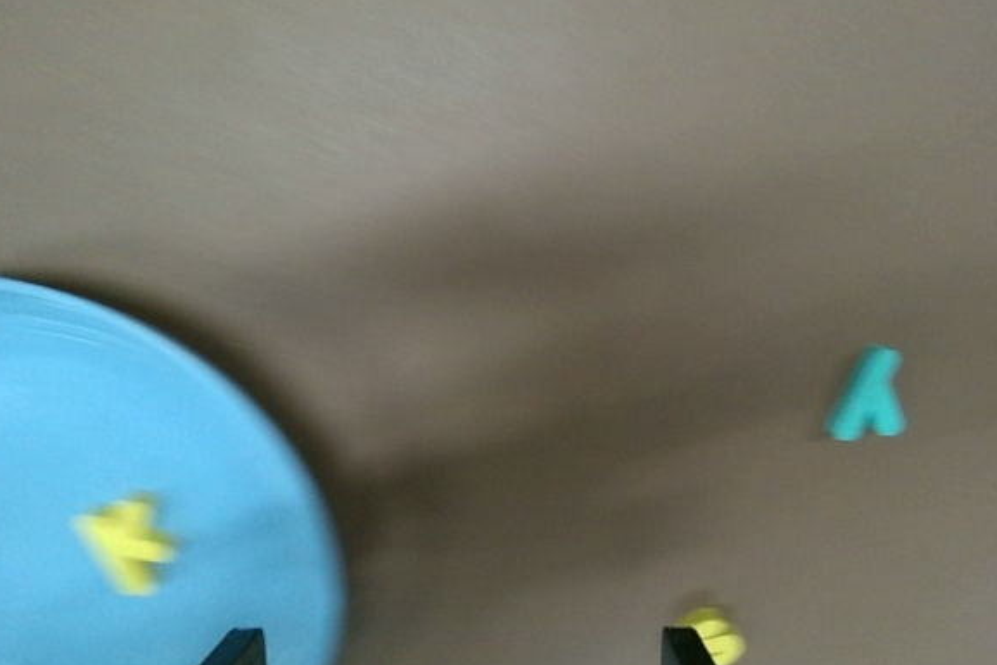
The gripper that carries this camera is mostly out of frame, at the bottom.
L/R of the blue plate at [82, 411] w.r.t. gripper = left
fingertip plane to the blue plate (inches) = 2.1
